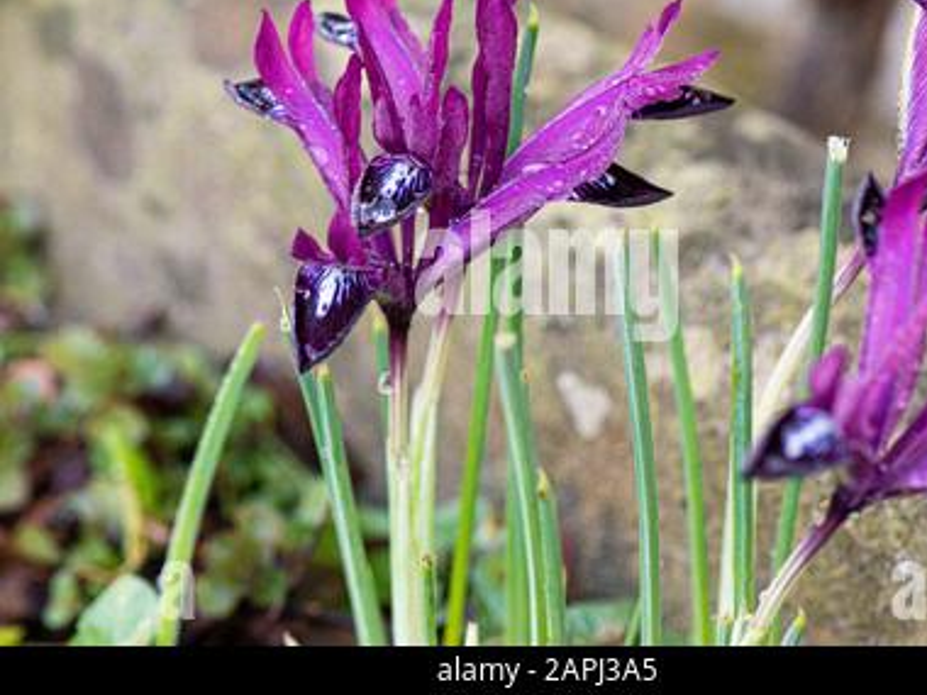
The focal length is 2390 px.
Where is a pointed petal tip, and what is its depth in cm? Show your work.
Position in the image: (798, 447)
Edge pixels: (745, 469), (837, 430)
Size in pixels = √((837 - 745)² + (469 - 430)²) = 100 px
Real size ≈ 1.4 cm
Distance = focal length × real size / size in pixels = 2390 × 1.4 / 100 = 33.5 cm
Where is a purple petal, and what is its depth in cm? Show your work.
Position in the image: (564, 152)
Edge pixels: (418, 286), (715, 54)
Size in pixels = √((715 - 418)² + (286 - 54)²) = 377 px
Real size ≈ 6.2 cm
Distance = focal length × real size / size in pixels = 2390 × 6.2 / 377 = 39.3 cm
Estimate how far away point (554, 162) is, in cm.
39.7
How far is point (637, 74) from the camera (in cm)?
39.4
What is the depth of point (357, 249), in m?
0.40
